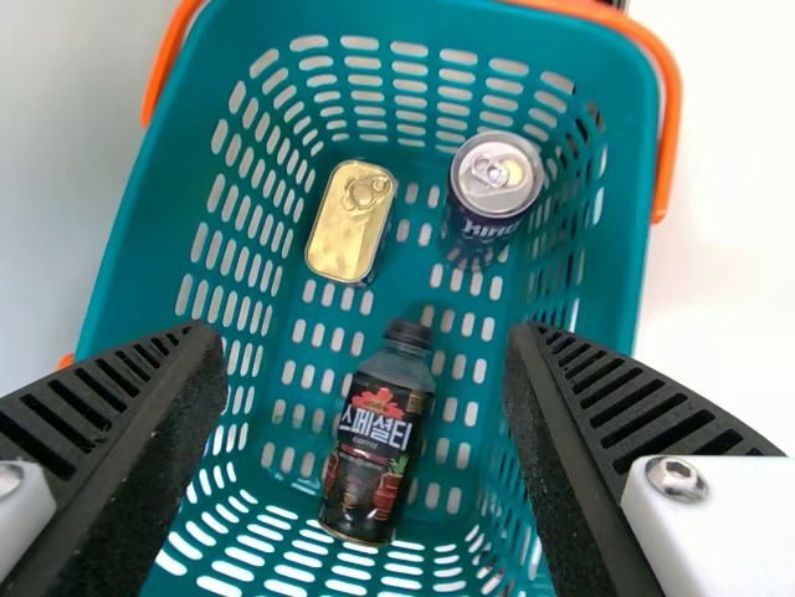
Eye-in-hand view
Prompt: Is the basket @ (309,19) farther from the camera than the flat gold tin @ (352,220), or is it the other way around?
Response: The flat gold tin sits farther back.

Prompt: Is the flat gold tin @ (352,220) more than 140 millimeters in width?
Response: No

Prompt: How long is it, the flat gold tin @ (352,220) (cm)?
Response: Roughly 10.1 centimeters at its longest.

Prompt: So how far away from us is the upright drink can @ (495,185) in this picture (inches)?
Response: About 11.3 inches from the camera.

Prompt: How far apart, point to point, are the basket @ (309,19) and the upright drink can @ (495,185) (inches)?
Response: Just about 6.3 inches.

